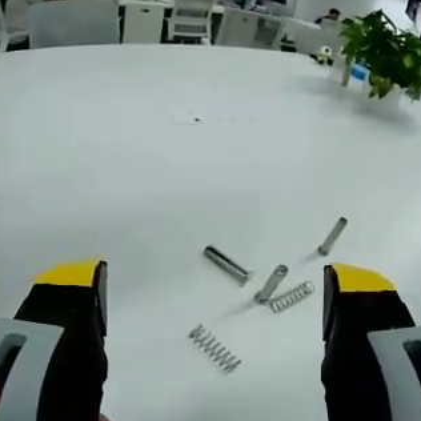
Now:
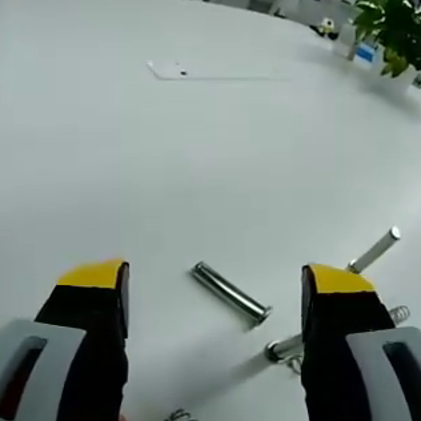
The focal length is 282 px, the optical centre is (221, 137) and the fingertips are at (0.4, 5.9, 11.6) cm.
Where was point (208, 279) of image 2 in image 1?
[214, 256]
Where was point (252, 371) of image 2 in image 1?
[245, 309]
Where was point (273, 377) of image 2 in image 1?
[259, 313]
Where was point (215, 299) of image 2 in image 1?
[219, 268]
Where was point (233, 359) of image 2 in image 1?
[232, 301]
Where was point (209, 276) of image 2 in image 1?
[216, 253]
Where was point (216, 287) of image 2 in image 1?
[219, 261]
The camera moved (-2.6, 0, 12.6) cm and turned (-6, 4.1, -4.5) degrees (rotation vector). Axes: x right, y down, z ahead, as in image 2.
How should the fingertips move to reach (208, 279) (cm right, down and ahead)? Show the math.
Same point in image 1: (214, 256)
Lens distortion: noticeable, but triangulation still works here
With the camera's turn undone = (214, 256) rotated by (6, -4.1, 4.5) degrees = (186, 221)
Parallax in y = 221 - 279 = -58 px
Pixels from centre = 221 - 137 = 84 px
Depth = (focal length * move down - pixels from centre * move ahead) / parallax = (282 * 0 - 84 * 12.6) / (-58) = (0 - 1058.4) / (-58) = -1058.4 / (-58) = 18.2 cm
Right of the camera: about -0.9 cm
Down from the camera: about 10.0 cm
From the fingertips = (right, down, depth) - fingertips = (-0.9, 10.0, 18.2) - (0.4, 5.9, 11.6) = (-1.3, 4.1, 6.6) cm
Between the fingers? no
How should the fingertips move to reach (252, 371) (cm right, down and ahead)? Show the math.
Same point in image 1: (245, 309)
Lens distortion: too large to triangulate
Estimated depth: about 13.0 cm
Right of the camera: about 2.0 cm
Down from the camera: about 14.5 cm
From the fingertips = (right, down, depth) - fingertips = (2.0, 14.5, 13.0) - (0.4, 5.9, 11.6) = (1.6, 8.6, 1.4) cm
Between the fingers? no
